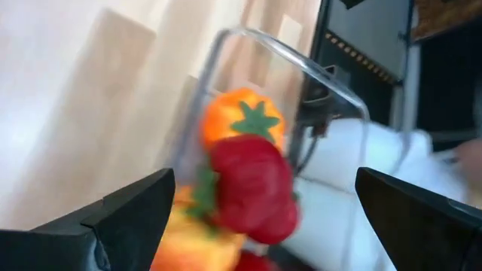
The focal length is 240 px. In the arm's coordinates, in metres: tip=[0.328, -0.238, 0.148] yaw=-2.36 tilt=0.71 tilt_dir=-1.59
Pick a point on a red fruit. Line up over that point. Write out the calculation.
Red fruit: pixel (252, 189)
Where the gripper would land: (204, 176)
Offset right in the image: about 0.022 m
Offset up in the image: about -0.008 m
Image right, in the arm's axes = (cos(yaw), sin(yaw)) = (cos(-2.36), sin(-2.36)) = (-0.710, -0.704)
Image up, in the arm's axes = (-sin(yaw), cos(yaw)) = (0.704, -0.710)
Move = offset right * image right + offset up * image up = 0.022 * (-0.710, -0.704) + (-0.008) * (0.704, -0.710) = (-0.021, -0.010) m
Target = tip + move = (0.328, -0.238) + (-0.021, -0.010) = (0.307, -0.248) m
Length of the move = sqrt((-0.021)^2 + (-0.010)^2) = 0.023 m
Lined up already (within 0.02 m)? 0.023 >= 0.02, so no
